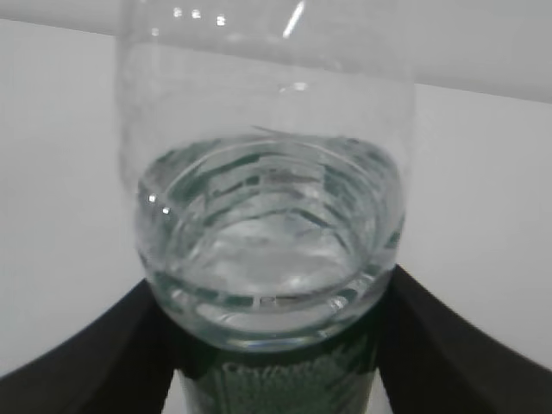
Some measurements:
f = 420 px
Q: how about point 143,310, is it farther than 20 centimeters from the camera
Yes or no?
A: no
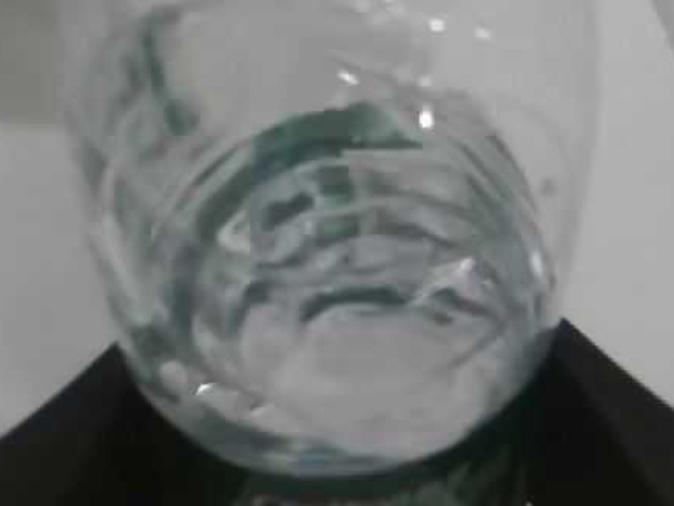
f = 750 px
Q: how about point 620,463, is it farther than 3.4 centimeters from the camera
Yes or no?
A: yes
